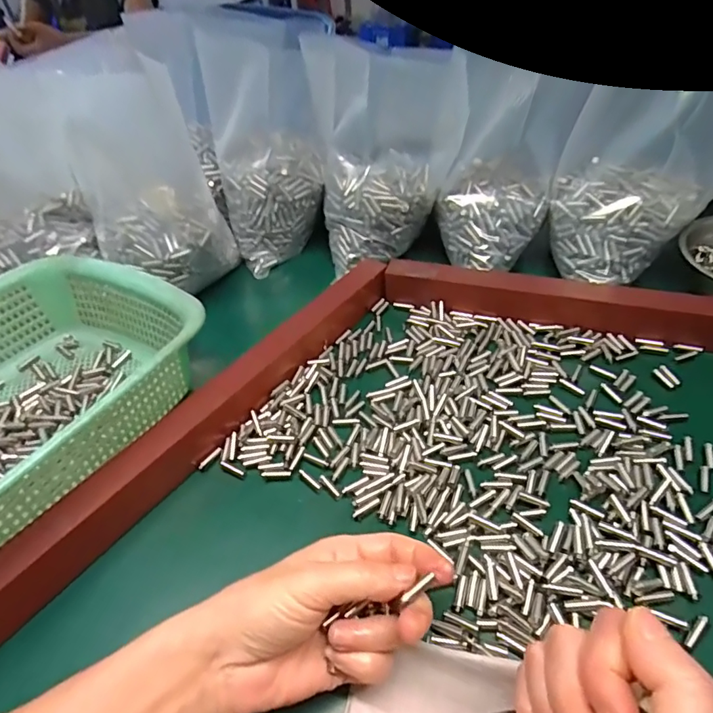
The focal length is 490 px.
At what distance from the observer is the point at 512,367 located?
0.407 m

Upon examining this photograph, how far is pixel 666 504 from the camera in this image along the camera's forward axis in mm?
313

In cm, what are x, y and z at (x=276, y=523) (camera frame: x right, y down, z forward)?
(-5.4, 11.2, 33.0)

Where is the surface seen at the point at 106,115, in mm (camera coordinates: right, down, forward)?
(-215, -207, 421)

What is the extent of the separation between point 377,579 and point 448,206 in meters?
0.367

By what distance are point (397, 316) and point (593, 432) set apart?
201mm

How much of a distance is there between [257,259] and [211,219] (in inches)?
2.78

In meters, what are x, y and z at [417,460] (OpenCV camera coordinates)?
(0.043, 0.073, 0.346)

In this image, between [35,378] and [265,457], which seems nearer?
[265,457]

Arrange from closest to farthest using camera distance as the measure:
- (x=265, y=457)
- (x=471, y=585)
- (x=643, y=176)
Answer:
(x=471, y=585)
(x=265, y=457)
(x=643, y=176)

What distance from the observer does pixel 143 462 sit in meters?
0.324

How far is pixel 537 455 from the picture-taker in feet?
1.138

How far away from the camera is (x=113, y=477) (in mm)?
316

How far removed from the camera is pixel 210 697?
0.217 meters

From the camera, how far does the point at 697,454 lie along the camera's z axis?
33.7 cm

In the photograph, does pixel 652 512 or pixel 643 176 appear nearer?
pixel 652 512

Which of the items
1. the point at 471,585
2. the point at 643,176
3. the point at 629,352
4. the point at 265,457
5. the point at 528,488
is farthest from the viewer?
the point at 643,176

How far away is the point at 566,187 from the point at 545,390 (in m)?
0.201

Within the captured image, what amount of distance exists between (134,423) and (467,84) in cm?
38.0

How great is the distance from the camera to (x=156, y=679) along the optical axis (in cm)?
21.7

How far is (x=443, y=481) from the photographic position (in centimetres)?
33.4

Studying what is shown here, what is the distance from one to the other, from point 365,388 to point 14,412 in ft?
0.933

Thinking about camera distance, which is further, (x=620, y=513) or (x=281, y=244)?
(x=281, y=244)
